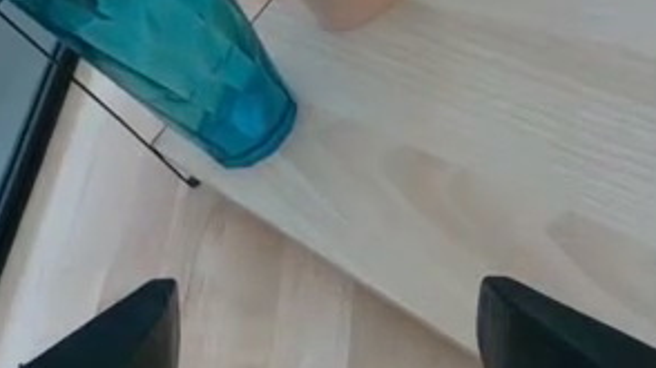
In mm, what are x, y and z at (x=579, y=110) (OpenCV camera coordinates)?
(110, -33, 330)

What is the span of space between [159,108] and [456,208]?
0.513 ft

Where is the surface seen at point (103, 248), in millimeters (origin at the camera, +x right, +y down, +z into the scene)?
(-157, 45, 493)

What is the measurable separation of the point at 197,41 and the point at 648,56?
0.203 m

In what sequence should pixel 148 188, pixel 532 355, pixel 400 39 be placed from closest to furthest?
pixel 532 355 < pixel 400 39 < pixel 148 188

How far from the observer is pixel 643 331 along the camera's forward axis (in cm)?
26.6

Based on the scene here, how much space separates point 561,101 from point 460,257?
0.087 metres

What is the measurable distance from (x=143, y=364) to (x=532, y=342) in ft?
0.154

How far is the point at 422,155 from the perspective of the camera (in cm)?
35.6

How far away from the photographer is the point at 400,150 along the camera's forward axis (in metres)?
0.364

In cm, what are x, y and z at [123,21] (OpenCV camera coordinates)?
(-9.0, -7.1, 30.9)

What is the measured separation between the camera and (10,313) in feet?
1.645

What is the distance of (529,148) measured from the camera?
331 mm

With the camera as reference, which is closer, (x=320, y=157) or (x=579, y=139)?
(x=579, y=139)

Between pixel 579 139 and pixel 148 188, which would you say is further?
pixel 148 188

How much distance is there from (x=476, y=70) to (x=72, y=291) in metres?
0.305

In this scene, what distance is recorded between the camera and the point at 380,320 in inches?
14.44

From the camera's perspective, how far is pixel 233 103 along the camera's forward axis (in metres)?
0.375

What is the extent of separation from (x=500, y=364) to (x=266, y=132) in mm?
307

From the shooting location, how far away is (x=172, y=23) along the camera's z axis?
1.068ft

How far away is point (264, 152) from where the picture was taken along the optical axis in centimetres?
40.3

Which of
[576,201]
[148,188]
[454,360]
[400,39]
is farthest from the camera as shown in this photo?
[148,188]
